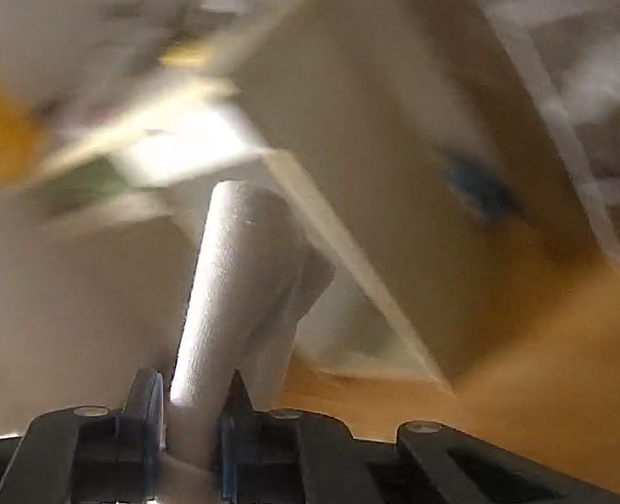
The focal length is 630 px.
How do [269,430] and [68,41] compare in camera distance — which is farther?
[68,41]

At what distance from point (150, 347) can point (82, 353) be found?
177mm

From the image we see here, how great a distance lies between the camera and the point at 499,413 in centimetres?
93.4

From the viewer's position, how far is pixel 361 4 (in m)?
0.941

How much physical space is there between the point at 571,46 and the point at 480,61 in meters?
0.149

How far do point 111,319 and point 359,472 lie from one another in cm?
142.3

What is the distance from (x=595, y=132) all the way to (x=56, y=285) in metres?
1.139

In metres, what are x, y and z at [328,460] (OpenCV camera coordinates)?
(0.003, 0.029, 0.085)

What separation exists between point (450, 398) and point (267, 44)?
24.71 inches

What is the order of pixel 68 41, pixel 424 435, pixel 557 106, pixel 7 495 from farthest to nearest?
pixel 68 41
pixel 557 106
pixel 424 435
pixel 7 495

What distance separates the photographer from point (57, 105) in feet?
3.948

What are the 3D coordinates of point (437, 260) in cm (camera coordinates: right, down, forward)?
(21.4, 1.5, 103.9)

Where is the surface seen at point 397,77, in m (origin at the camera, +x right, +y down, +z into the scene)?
(0.150, -0.282, 1.002)

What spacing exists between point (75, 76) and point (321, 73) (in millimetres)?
640

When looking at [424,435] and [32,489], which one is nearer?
[32,489]

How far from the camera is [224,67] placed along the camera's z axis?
0.695 m

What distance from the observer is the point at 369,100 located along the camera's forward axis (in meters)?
0.960

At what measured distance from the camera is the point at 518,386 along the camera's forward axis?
0.949 metres

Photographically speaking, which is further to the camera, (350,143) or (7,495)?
(350,143)

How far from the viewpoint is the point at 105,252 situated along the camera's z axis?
1.382 metres

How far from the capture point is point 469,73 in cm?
95.1

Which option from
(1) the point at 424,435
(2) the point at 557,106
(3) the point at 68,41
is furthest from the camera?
(3) the point at 68,41

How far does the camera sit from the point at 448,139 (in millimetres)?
1060
